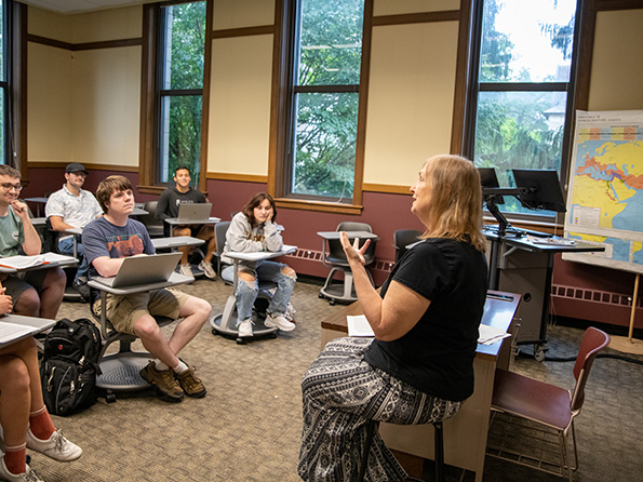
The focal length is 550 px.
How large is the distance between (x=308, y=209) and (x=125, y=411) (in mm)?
3812

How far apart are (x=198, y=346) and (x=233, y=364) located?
44cm

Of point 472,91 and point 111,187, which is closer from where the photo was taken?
point 111,187

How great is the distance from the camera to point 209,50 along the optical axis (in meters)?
6.91

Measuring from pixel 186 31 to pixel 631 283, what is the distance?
19.8 ft

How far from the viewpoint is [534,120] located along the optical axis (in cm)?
543

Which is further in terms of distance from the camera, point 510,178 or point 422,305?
point 510,178

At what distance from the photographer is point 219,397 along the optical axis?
10.4ft

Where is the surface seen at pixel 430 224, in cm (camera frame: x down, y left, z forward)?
(-6, -37, 186)

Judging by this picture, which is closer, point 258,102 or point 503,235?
point 503,235

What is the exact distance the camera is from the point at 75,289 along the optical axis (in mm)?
5087

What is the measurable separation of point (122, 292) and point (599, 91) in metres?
4.44

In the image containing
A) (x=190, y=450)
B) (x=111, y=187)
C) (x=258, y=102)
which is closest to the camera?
(x=190, y=450)

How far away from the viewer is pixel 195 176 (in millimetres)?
7358

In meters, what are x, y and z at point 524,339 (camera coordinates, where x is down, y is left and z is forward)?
(0.74, -1.53, 4.14)

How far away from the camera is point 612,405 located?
3.38 meters

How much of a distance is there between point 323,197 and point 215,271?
1.54 meters

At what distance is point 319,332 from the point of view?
4492 millimetres

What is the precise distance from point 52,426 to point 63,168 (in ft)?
21.8

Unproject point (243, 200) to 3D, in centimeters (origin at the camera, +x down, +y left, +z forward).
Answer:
(-50, 96, 681)

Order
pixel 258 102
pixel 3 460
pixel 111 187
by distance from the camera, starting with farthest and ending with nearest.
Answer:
pixel 258 102 > pixel 111 187 > pixel 3 460

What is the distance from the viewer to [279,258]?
263 inches

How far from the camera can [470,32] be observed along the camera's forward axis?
5.48 m
